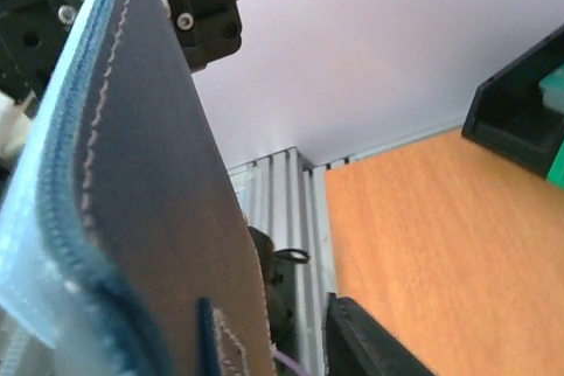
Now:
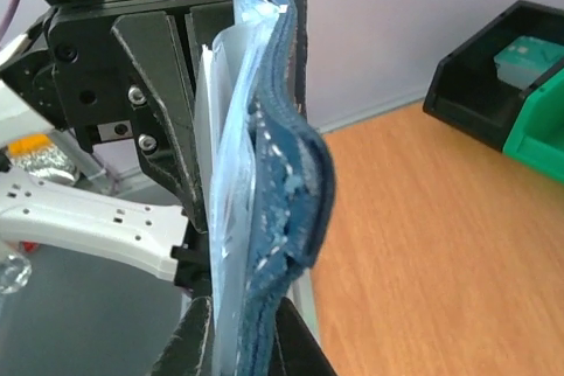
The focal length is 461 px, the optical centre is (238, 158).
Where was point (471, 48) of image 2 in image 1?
[512, 72]
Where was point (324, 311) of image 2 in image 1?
hidden
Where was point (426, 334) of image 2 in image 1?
[460, 370]
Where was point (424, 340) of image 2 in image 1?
out of view
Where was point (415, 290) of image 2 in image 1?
[449, 322]
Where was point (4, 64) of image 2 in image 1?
moved
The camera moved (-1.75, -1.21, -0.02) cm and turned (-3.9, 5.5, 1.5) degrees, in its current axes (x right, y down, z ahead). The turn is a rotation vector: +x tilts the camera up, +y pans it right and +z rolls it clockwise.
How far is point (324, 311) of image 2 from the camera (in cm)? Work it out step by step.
In image 1: hidden, so can't triangulate
Estimated depth: about 50.5 cm
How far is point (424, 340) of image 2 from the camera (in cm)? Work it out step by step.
In image 1: out of view, so can't triangulate
Estimated depth: about 44.2 cm
